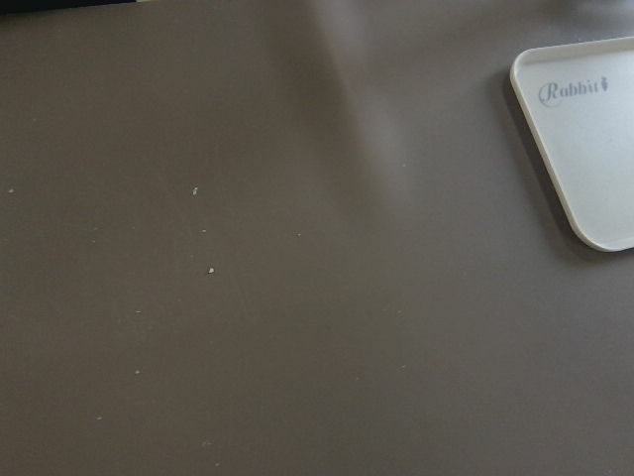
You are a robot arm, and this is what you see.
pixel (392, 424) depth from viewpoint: 36.4 cm
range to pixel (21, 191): 37.6 cm
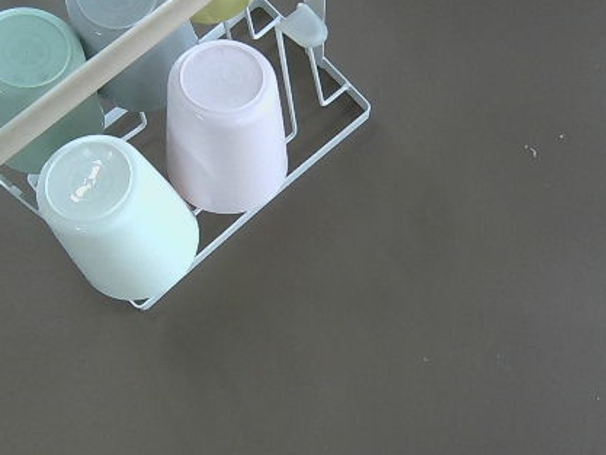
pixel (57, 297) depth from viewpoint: 48.3 cm
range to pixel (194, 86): 35.0 cm
